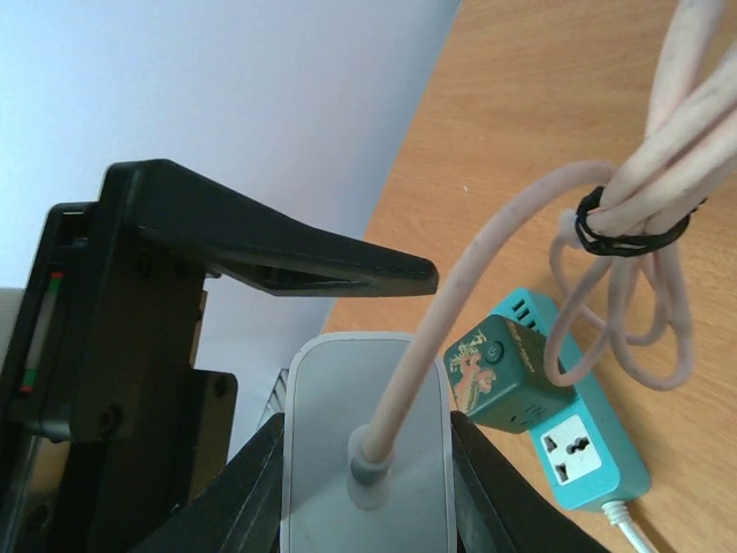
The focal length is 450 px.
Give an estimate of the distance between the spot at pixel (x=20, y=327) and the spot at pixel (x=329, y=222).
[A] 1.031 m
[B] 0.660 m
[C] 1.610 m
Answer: B
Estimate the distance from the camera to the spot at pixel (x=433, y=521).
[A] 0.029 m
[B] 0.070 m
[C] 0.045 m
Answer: B
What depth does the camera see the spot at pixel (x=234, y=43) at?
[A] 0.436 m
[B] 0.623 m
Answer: B
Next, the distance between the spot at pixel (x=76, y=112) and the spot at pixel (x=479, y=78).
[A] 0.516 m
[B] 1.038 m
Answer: A
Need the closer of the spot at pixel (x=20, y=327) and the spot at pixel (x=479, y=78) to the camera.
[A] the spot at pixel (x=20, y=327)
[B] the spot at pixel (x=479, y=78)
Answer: A
